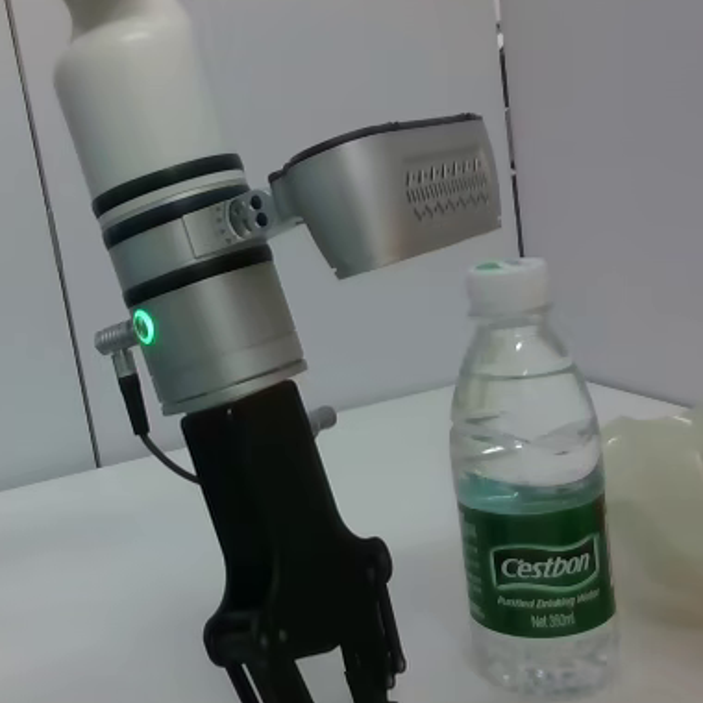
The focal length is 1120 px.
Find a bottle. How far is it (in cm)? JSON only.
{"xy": [528, 467], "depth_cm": 44.8}
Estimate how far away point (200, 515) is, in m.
0.759
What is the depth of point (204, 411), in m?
0.401
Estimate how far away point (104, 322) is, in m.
0.902
